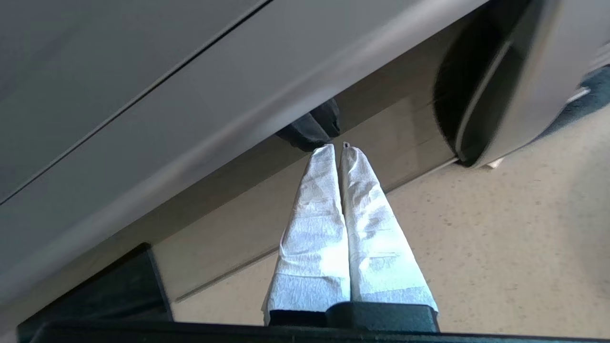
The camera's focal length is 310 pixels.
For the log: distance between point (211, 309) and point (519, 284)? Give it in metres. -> 0.348
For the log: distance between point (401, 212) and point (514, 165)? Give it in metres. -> 0.119
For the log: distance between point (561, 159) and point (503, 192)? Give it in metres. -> 0.059
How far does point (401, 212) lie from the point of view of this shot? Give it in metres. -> 0.334
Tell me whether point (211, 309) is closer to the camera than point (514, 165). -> No
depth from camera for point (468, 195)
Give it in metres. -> 0.315
